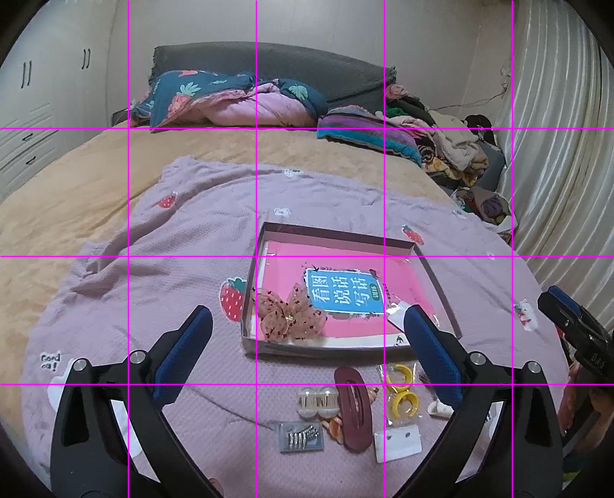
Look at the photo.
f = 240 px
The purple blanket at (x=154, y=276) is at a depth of 12 inches.
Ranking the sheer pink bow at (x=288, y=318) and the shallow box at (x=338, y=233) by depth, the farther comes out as the shallow box.
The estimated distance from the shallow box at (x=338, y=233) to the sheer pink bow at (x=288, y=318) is 8 inches.
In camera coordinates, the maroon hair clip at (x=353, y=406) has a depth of 8 inches.
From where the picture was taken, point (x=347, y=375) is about 10 inches away.
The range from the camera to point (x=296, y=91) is 43 inches.
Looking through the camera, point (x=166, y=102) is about 36 inches away.
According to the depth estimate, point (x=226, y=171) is 22 inches from the camera.
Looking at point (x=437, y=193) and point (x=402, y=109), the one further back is point (x=402, y=109).
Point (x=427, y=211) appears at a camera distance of 26 inches.
